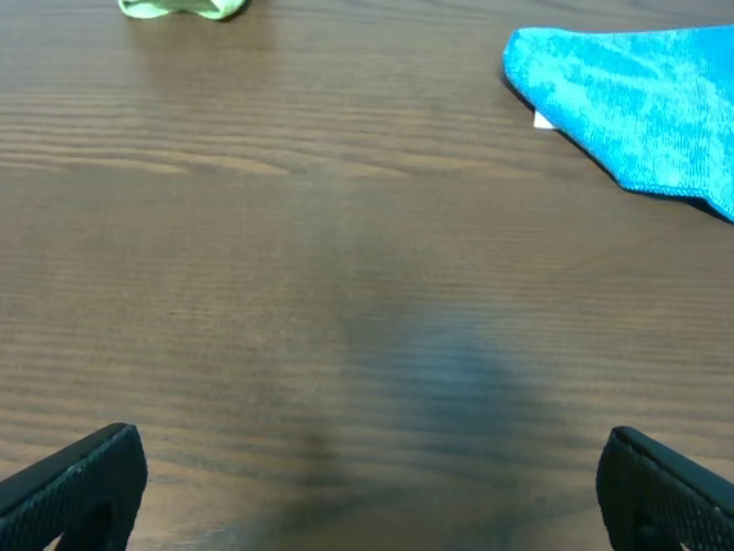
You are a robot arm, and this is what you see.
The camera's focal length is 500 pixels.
What three-part shift, in the hand's frame, reaches the cloth at pixel <705, 109>? 9.1 inches right; 1.1 inches up; 11.1 inches forward.
